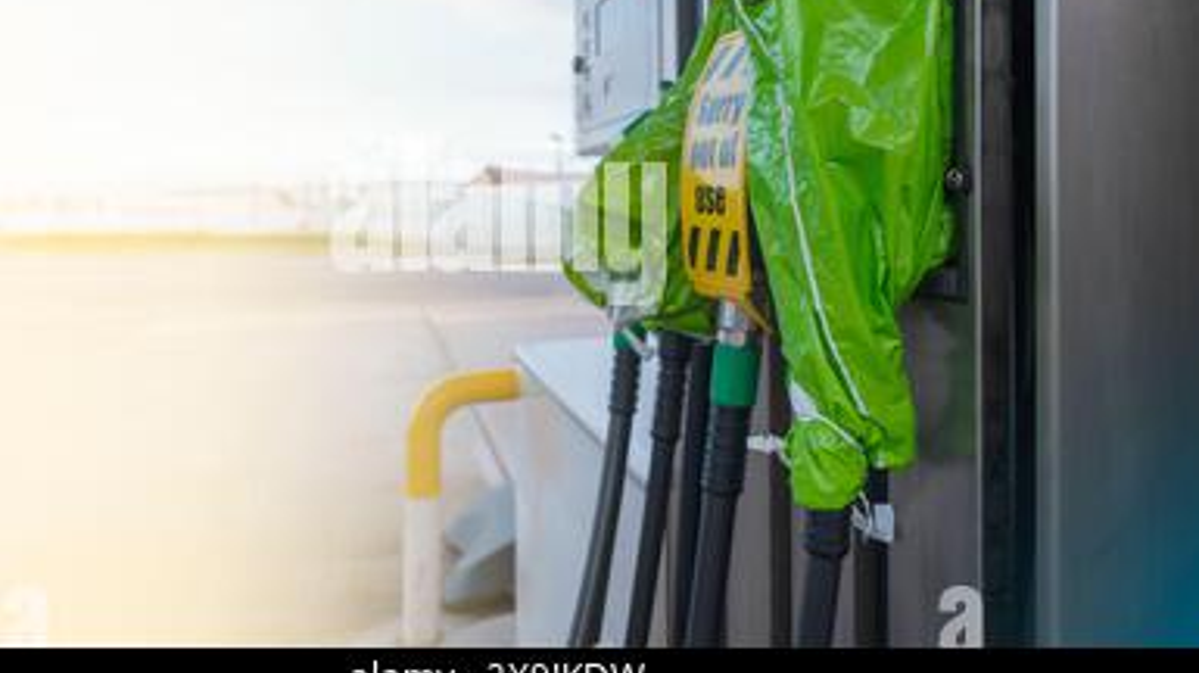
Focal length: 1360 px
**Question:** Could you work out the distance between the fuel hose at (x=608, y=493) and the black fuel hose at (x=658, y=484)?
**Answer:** Straight line: 0.14 m.

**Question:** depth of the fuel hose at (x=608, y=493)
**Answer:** Close to 1.41 m.

